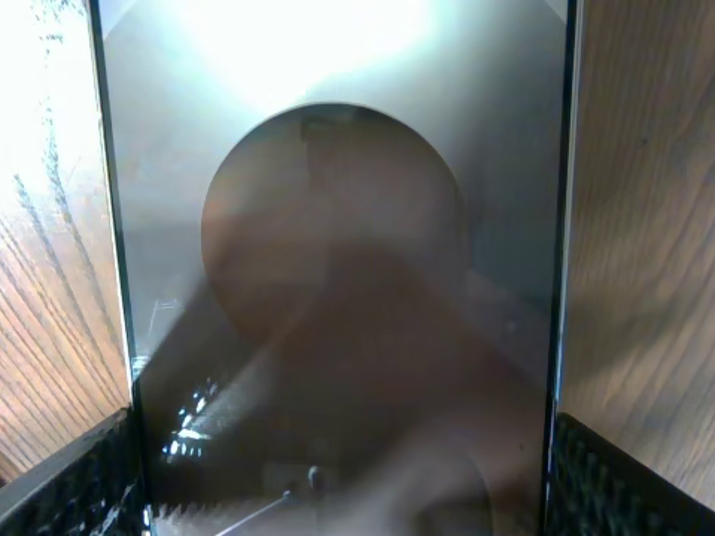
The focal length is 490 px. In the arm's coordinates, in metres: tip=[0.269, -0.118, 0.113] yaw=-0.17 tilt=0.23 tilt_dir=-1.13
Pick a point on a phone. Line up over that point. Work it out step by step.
Phone: at (341, 131)
Spot straight below the gripper: (352, 439)
Gap right in the image: about 0.001 m
Gap up in the image: about 0.053 m
Image right, in the arm's axes = (cos(yaw), sin(yaw)) = (cos(-0.17), sin(-0.17)) = (0.986, -0.169)
Image up, in the arm's axes = (-sin(yaw), cos(yaw)) = (0.169, 0.986)
Move = gap right * image right + gap up * image up = 0.001 * (0.986, -0.169) + 0.053 * (0.169, 0.986) = (0.010, 0.052) m
New position = tip + move = (0.269, -0.118) + (0.010, 0.052) = (0.279, -0.066) m
Distance to move = sqrt(0.010^2 + 0.052^2) = 0.053 m
Lined up to begin with (within 0.02 m)? 0.053 >= 0.02, so no
